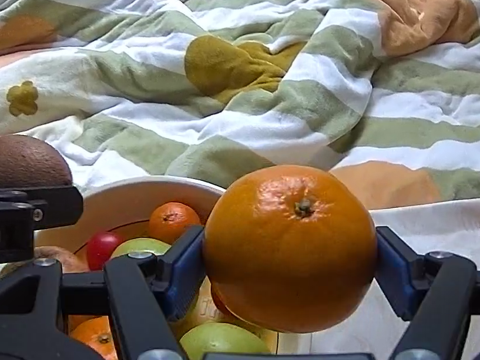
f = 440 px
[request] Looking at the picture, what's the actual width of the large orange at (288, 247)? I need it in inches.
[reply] Roughly 1.9 in.
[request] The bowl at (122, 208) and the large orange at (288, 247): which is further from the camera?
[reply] The bowl lies farther out.
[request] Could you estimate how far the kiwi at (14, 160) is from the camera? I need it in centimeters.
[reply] The depth is 18.0 cm.
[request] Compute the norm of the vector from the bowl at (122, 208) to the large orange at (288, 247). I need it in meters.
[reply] Around 0.201 m, point to point.
